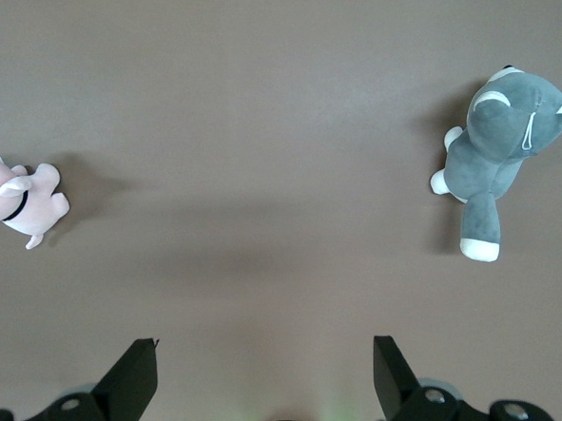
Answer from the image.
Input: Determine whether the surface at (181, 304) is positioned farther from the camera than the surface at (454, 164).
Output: yes
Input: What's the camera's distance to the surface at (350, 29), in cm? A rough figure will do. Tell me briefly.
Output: The z-distance from the camera to the surface at (350, 29) is 58 cm.
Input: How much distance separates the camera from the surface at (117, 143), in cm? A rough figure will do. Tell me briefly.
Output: In camera coordinates, the surface at (117, 143) has a depth of 64 cm.
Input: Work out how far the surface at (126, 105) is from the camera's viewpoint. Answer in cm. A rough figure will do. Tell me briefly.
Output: Along the camera's viewing axis, the surface at (126, 105) is 63 cm out.
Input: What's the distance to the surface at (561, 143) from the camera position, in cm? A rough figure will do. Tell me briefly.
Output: The z-distance from the camera to the surface at (561, 143) is 59 cm.
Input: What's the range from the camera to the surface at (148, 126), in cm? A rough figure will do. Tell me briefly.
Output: The camera is separated from the surface at (148, 126) by 63 cm.
